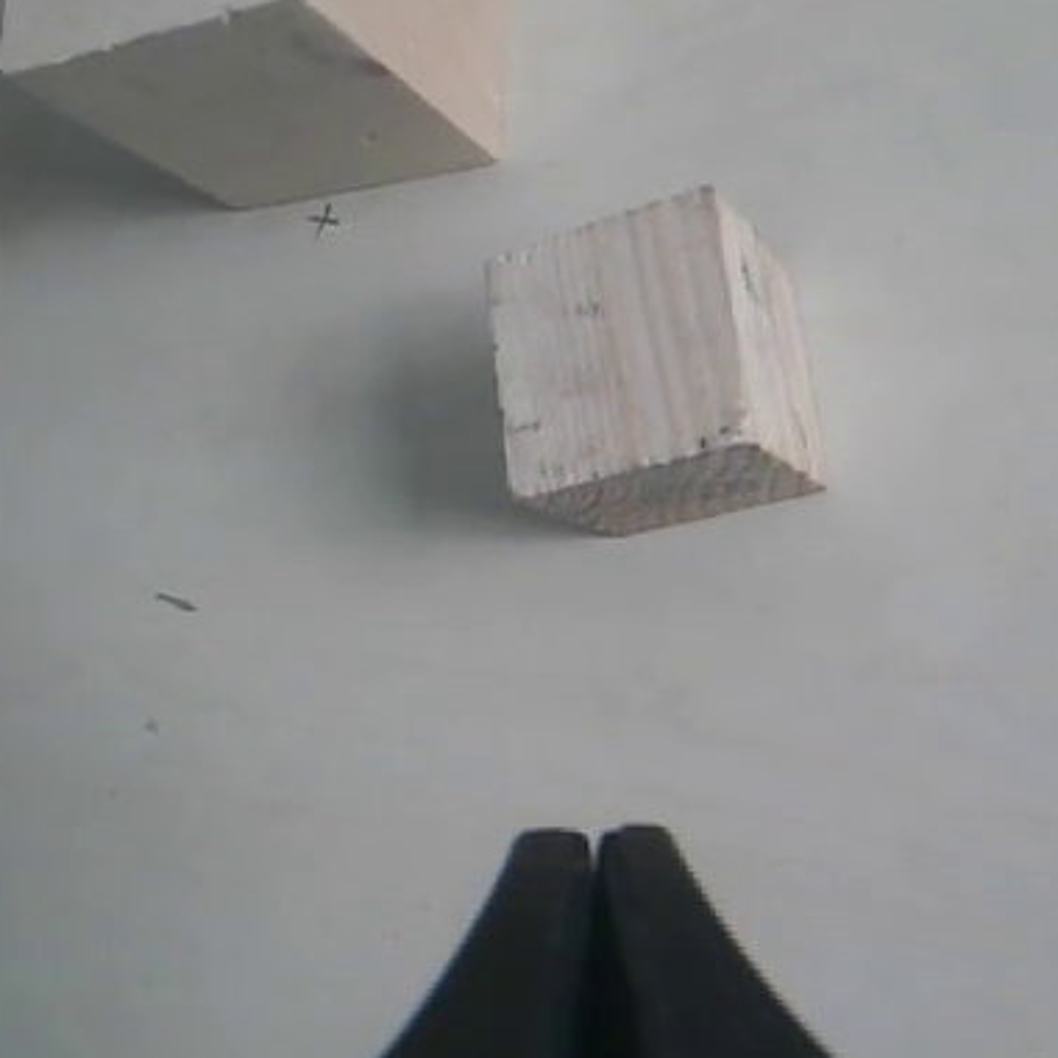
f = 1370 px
quick one: does the large pale cube @ [277, 68] move right or left to get to the smallest cube @ [652, 368]?
[A] left
[B] right
Answer: [B] right
In the camera image, is the large pale cube @ [277, 68] up or down from the smallest cube @ [652, 368]?
[A] up
[B] down
Answer: [A] up
Is the width of the smallest cube @ [652, 368] over 20 cm?
[A] Yes
[B] No
Answer: [B] No
